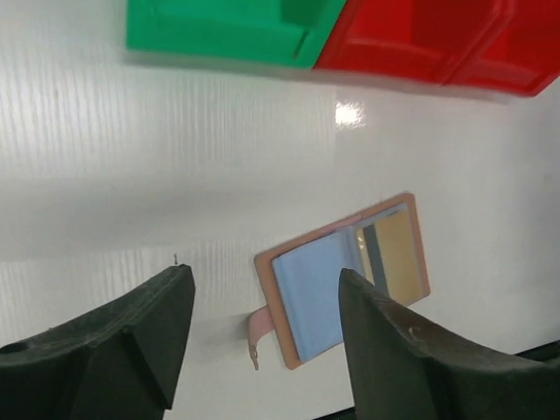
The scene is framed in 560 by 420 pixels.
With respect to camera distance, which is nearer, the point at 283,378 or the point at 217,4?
the point at 217,4

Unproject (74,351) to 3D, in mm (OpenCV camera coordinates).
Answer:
(-36, 25, 68)

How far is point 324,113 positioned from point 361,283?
0.22 meters

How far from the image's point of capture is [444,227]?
0.39 m

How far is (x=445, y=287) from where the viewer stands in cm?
39.7

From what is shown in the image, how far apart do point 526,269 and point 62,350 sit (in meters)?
0.50

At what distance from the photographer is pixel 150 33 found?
8.82 inches

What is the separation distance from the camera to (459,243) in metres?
0.40

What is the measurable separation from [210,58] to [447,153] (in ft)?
0.76

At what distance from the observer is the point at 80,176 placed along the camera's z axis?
0.814 feet

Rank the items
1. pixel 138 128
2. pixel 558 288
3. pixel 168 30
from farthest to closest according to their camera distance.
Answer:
pixel 558 288 > pixel 138 128 > pixel 168 30

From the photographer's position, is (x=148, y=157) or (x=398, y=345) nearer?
(x=398, y=345)

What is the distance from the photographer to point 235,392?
1.018 feet

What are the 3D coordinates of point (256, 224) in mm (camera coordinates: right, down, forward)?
(-18, 11, 302)

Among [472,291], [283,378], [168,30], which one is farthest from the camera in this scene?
[472,291]

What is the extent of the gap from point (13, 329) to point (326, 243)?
0.22 meters

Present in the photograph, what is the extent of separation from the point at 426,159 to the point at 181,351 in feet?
1.00

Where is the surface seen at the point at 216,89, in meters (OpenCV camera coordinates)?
(-0.044, -0.082, 0.278)

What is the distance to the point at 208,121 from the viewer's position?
278mm

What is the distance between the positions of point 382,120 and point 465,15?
93mm

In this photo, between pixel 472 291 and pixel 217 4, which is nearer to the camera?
pixel 217 4

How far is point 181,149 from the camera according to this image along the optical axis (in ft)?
0.89

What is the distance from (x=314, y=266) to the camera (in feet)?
1.05
